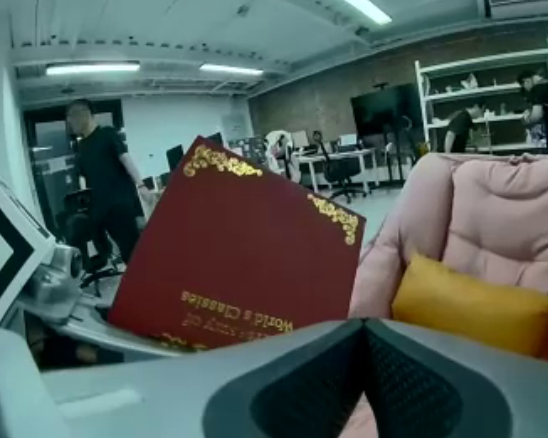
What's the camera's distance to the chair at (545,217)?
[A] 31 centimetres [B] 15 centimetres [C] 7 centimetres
A
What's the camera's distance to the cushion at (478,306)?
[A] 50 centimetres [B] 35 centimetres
B
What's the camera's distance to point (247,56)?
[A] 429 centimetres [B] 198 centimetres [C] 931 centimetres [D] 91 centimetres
A
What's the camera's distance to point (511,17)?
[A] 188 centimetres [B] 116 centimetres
A
